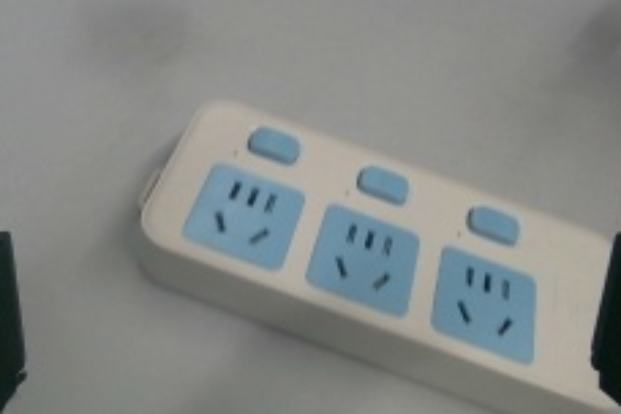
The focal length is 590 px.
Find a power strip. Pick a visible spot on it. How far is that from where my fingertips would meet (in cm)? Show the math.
Where the fingertips would meet: at (304, 252), depth ≈ 11.4 cm
Power strip: at (358, 257), depth ≈ 19.6 cm
Forward = object depth - fingertip depth = 19.6 - 11.4 = 8.2 cm
Right of the fingertips ≈ 2.5 cm
Down from the fingertips ≈ 0.7 cm
Total distance = √(forward² + right² + down²) = √(8.2² + 2.5² + 0.7²) = 8.6 cm
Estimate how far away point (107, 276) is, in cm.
21.0
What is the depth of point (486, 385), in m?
0.190
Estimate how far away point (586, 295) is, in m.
0.202
